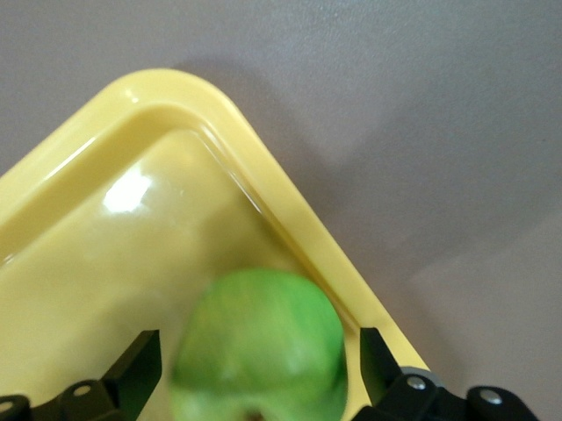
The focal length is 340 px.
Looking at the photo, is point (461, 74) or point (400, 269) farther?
point (400, 269)

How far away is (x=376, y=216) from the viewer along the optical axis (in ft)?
0.586

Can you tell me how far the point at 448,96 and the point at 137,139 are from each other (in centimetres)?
14.6

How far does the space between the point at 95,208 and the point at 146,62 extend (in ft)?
0.245

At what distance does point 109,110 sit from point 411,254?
6.35 inches

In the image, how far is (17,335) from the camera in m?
0.186

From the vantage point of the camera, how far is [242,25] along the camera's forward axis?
0.496 feet

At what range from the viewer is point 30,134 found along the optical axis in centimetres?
16.3

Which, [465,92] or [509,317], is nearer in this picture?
[465,92]

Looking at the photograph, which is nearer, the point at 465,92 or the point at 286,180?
the point at 286,180

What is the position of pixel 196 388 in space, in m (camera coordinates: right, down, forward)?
(-0.032, 0.066, 0.125)

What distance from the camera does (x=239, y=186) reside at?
0.165 meters

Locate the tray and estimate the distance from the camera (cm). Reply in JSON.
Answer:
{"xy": [105, 245], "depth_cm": 17.4}

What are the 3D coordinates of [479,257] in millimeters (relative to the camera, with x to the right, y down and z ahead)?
(109, 25, 187)

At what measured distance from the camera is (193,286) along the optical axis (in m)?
0.181

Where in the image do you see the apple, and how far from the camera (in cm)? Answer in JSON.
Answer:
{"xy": [259, 350], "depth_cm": 12.6}

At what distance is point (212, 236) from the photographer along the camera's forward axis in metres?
0.173

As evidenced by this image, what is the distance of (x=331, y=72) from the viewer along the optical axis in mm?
158

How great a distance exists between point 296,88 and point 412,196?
0.080 m
